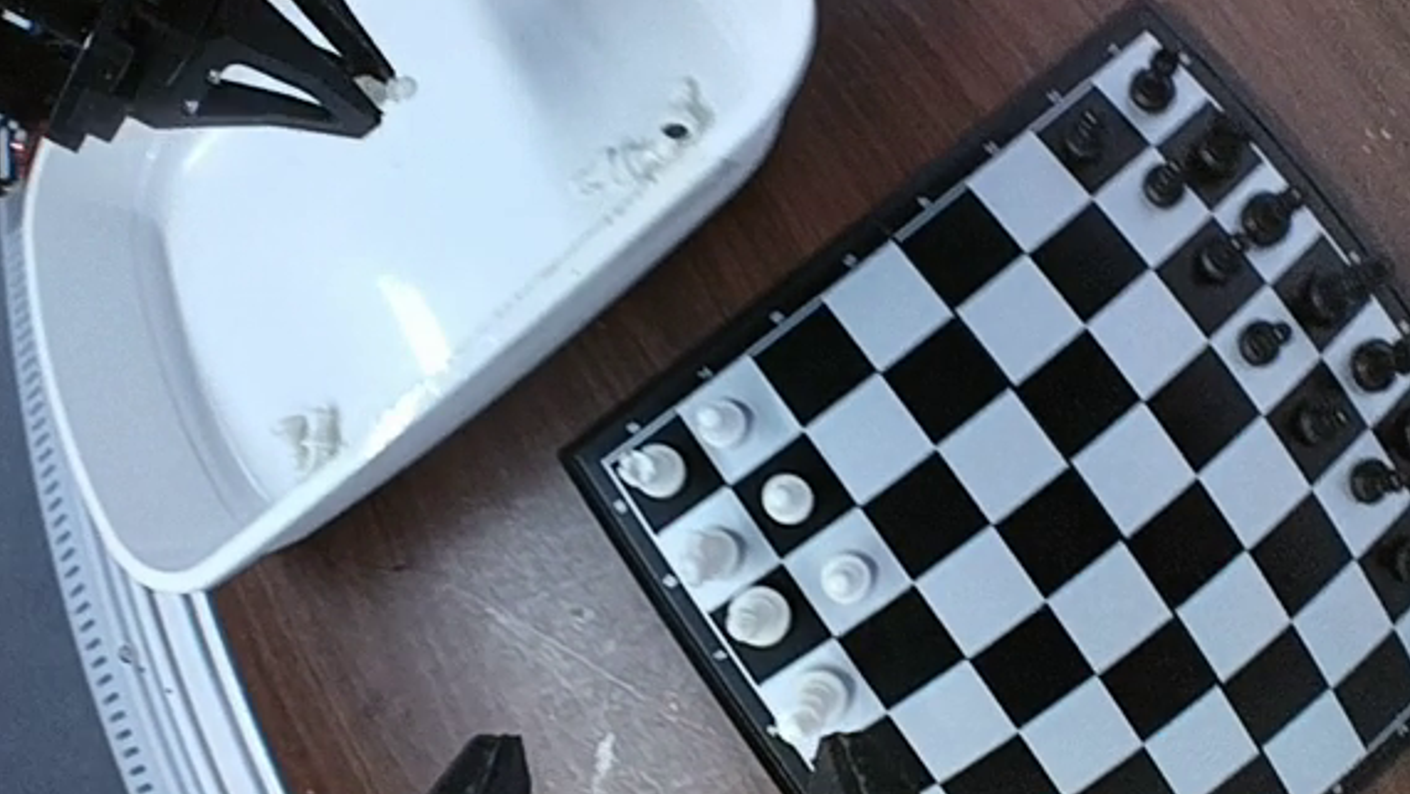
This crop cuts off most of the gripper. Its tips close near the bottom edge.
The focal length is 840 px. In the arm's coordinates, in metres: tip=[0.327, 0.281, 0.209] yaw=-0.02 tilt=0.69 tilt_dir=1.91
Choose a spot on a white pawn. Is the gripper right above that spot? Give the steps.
White pawn: at (760, 614)
Going straight down, the gripper lands at: (824, 610)
Error right in the image ≈ -0.020 m
Error up in the image ≈ 0.001 m
Image right, in the arm's axes = (cos(yaw), sin(yaw)) = (cos(-0.02), sin(-0.02)) = (1.000, -0.020)
Image up, in the arm's axes = (-sin(yaw), cos(yaw)) = (0.020, 1.000)
Move = error right · image right + error up · image up = -0.020 · (1.000, -0.020) + 0.001 · (0.020, 1.000) = (-0.020, 0.001) m
New position = tip + move = (0.327, 0.281) + (-0.020, 0.001) = (0.307, 0.282) m
Distance to move = √((-0.020)² + 0.001²) = 0.02002 m
Lined up (within 0.02 m)? 0.02002 ≥ 0.02, so no
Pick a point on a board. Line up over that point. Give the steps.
Board: at (1141, 631)
Going straight down, the gripper lands at: (824, 610)
Error right in the image ≈ 0.106 m
Error up in the image ≈ -0.014 m
Image right, in the arm's axes = (cos(yaw), sin(yaw)) = (cos(-0.02), sin(-0.02)) = (1.000, -0.020)
Image up, in the arm's axes = (-sin(yaw), cos(yaw)) = (0.020, 1.000)
Move = error right · image right + error up · image up = 0.106 · (1.000, -0.020) + (-0.014) · (0.020, 1.000) = (0.106, -0.016) m
New position = tip + move = (0.327, 0.281) + (0.106, -0.016) = (0.433, 0.265) m
Distance to move = √(0.106² + (-0.016)²) = 0.107 m
Already lined up (within 0.02 m)? 0.107 ≥ 0.02, so no
